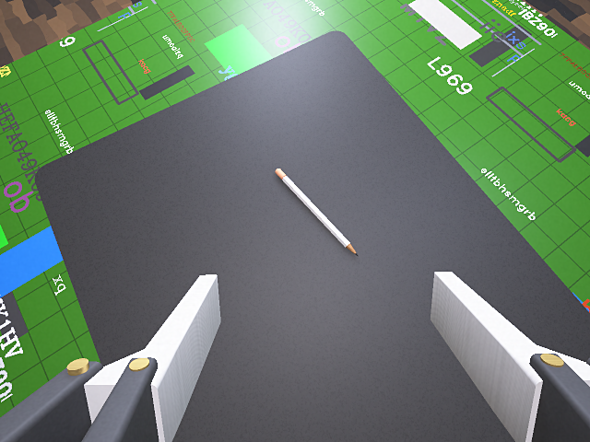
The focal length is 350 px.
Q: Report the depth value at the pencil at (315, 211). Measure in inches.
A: 15.0 inches.
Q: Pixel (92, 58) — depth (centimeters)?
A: 47.5 centimeters.
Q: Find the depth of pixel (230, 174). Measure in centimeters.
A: 40.8 centimeters.
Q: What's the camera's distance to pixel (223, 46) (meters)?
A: 0.478 meters.
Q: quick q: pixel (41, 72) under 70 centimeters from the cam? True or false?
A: True.
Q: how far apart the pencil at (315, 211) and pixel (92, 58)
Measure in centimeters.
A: 37.3 centimeters.
